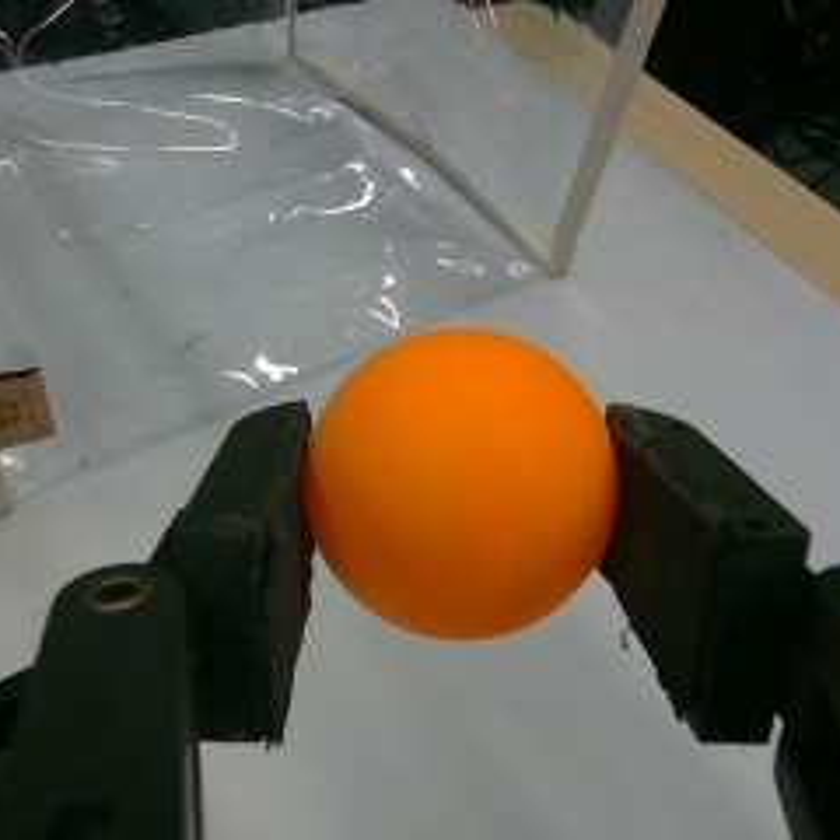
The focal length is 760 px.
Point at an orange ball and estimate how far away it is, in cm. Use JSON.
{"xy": [460, 481], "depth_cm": 7.1}
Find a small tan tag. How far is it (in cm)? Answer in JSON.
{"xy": [12, 393], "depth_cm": 20.8}
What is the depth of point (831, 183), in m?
1.509
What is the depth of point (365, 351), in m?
0.297
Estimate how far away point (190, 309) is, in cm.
30.0
